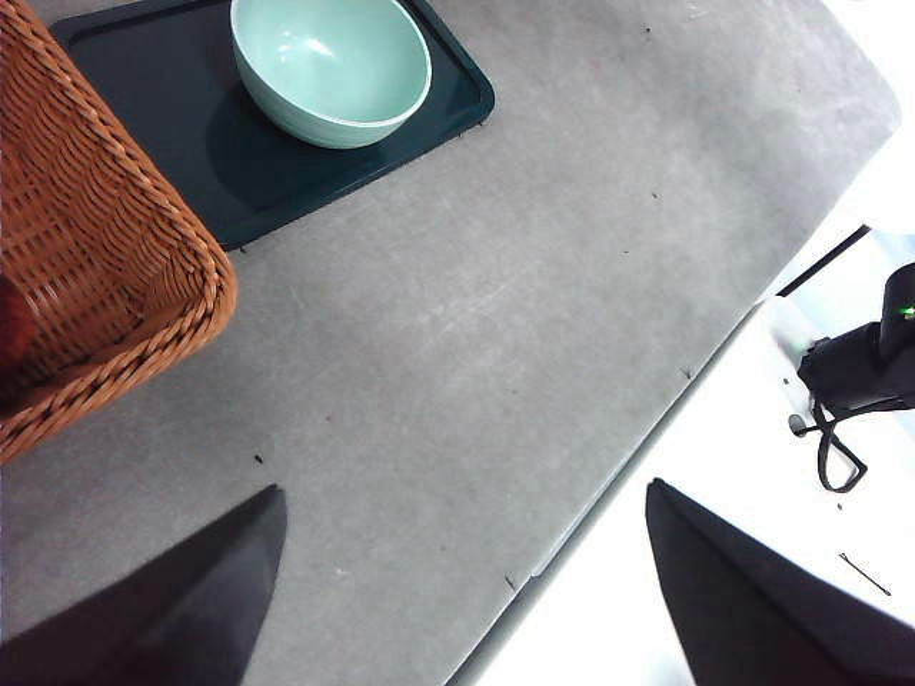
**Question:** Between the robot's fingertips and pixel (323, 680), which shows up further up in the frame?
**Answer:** The robot's fingertips.

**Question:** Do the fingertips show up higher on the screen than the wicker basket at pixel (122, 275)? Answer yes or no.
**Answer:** No.

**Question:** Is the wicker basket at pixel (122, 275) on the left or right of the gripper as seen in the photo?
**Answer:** Left.

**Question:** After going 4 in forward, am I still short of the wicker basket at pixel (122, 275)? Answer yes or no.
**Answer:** Yes.

